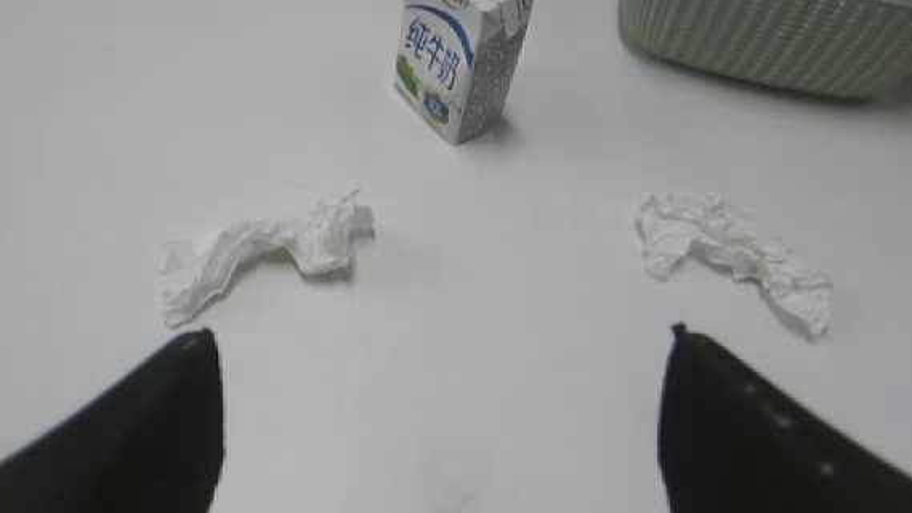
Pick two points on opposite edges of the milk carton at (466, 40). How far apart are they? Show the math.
Real size ≈ 7.0 cm
Edges: (402, 28), (520, 51)
Apparent size = sqrt((520 - 402)^2 + (51 - 28)^2) = 120 px
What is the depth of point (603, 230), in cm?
43.1
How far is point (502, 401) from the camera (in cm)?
36.2
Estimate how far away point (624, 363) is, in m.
0.381
